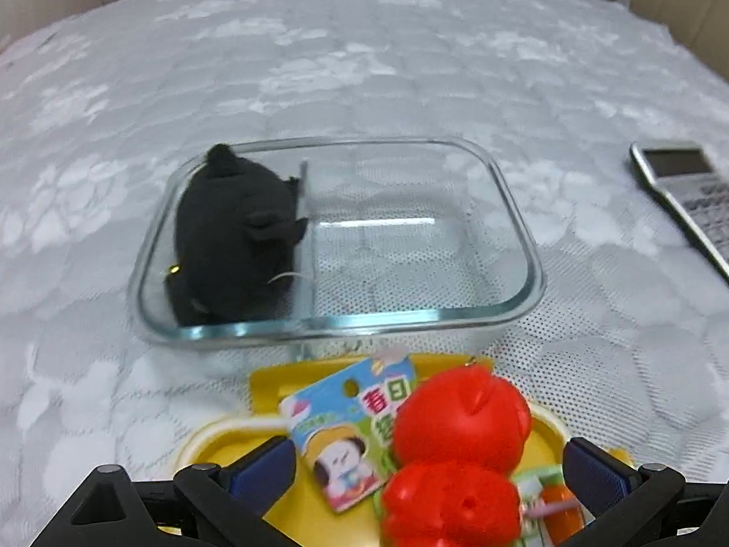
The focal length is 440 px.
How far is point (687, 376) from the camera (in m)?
0.243
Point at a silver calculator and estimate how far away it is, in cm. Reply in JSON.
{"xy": [705, 205], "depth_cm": 33.0}
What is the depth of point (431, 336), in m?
0.215
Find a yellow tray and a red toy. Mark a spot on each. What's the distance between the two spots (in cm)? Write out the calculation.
Yellow tray: pixel (334, 536), depth ≈ 16.7 cm
Red toy: pixel (464, 425), depth ≈ 14.2 cm
Offset in the image plane ≈ 7.5 cm
Depth offset = 16.7 - 14.2 = 2.5 cm
Distance = √(offset in the image plane² + depth offset²) = √(7.5² + 2.5²) = 7.9 cm
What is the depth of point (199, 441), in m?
0.173
